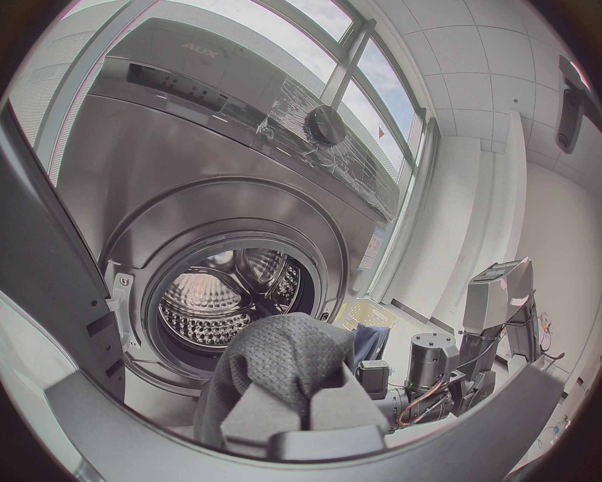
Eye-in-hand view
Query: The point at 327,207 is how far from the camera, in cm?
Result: 26.6 centimeters
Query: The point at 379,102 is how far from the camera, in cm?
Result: 118.1 centimeters
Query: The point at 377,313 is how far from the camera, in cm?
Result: 93.6 centimeters
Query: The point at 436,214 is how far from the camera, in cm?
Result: 183.0 centimeters
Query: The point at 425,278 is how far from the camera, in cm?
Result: 184.2 centimeters
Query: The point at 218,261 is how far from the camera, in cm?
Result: 48.5 centimeters
